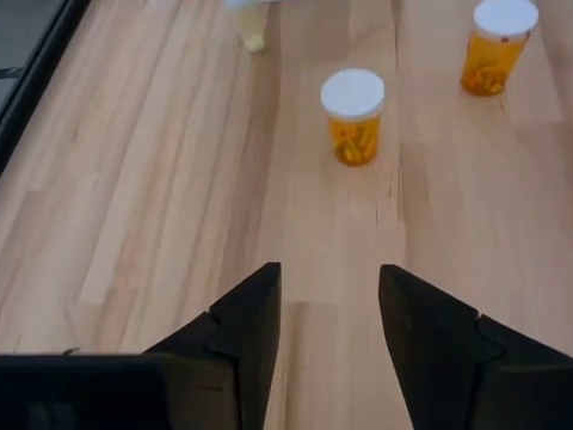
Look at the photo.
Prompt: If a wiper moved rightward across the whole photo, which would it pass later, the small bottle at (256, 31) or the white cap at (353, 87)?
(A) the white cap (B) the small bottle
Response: A

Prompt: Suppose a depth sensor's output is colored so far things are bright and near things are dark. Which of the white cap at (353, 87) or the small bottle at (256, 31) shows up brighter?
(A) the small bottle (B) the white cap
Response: A

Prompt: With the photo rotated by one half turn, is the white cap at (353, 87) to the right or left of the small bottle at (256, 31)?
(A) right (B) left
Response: B

